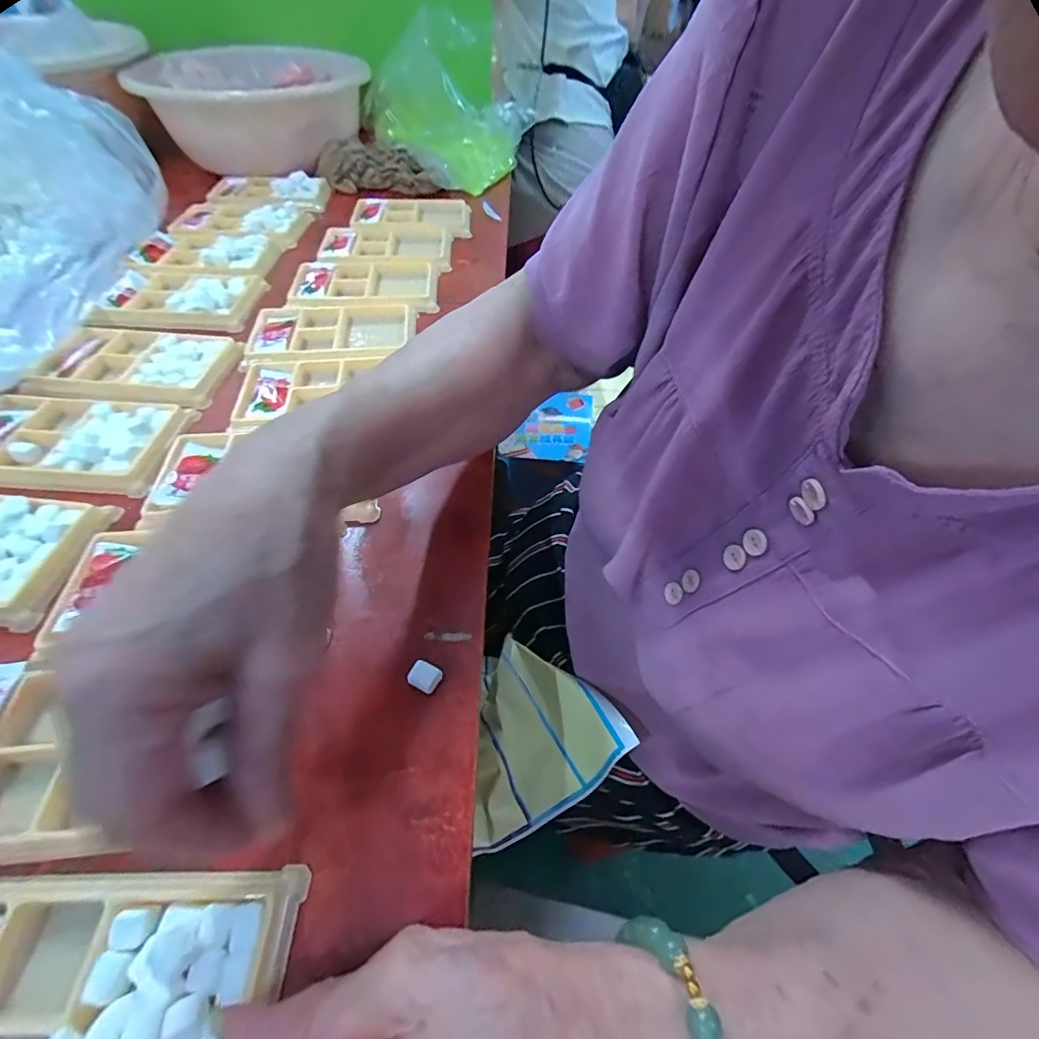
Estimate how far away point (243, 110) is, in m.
0.528
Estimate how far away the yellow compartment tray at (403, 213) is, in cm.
54.4
